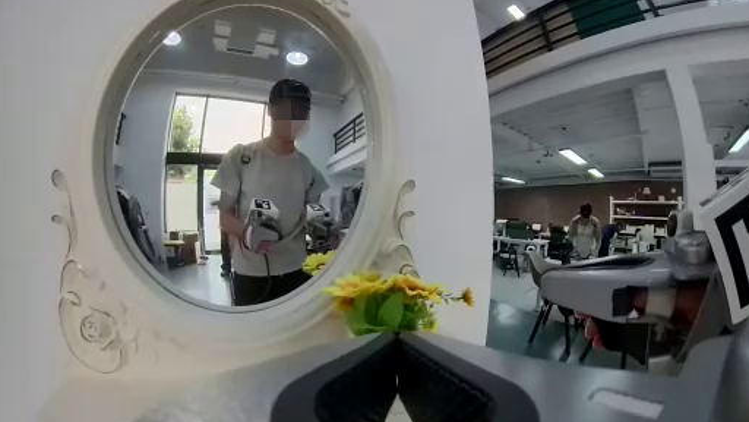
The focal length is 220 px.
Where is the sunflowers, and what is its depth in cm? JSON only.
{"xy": [384, 298], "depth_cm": 29.2}
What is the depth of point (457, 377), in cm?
6.5
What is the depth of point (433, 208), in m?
0.49
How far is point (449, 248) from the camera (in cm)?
53.0
